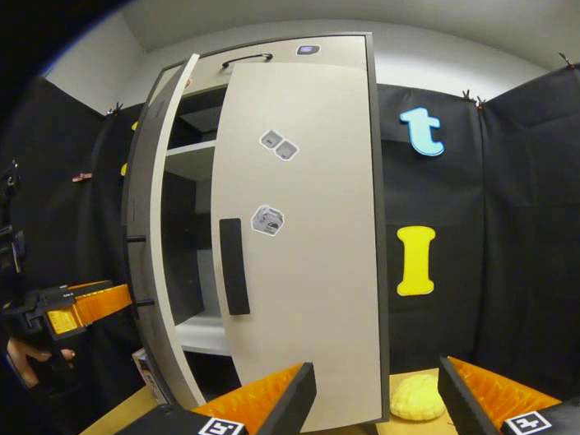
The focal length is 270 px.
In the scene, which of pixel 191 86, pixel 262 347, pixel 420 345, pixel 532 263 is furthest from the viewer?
pixel 420 345

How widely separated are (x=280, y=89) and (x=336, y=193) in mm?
240

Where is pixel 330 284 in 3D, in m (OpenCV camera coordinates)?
(0.060, 0.117, 0.393)

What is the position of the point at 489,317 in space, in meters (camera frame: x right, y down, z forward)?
(0.789, 0.462, 0.764)

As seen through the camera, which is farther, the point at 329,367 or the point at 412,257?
the point at 412,257

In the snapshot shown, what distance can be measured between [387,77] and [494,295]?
50.75 inches

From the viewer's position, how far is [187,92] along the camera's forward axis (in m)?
0.516

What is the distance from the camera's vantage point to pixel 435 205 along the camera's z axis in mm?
929

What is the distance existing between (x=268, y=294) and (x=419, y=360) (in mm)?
912

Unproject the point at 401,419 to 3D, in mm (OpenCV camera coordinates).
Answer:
(253, 631, 468)

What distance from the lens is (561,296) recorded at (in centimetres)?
46.3

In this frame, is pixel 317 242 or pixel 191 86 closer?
pixel 317 242

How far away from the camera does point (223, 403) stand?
0.294 feet

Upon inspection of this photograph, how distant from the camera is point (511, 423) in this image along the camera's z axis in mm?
34

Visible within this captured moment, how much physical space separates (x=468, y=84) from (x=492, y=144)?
0.509 metres

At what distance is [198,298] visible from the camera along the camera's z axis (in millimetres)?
727

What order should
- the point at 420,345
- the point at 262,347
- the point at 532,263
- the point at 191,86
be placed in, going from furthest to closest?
the point at 420,345, the point at 532,263, the point at 191,86, the point at 262,347

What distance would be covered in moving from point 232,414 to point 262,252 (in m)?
0.313

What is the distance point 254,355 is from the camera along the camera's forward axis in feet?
1.228

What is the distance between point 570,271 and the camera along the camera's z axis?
0.449 m

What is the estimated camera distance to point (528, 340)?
1.779ft

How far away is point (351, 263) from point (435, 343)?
83.8 cm

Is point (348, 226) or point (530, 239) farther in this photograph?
point (530, 239)
